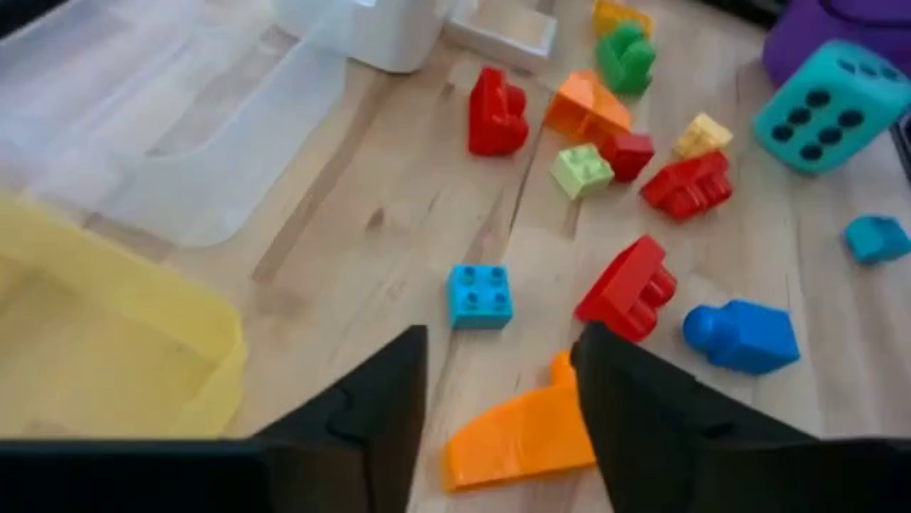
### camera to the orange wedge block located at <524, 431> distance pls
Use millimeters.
212 mm

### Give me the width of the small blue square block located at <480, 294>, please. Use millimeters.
35 mm

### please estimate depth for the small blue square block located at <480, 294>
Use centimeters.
25.8 cm

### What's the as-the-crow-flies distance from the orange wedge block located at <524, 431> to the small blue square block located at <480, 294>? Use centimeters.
7.8 cm

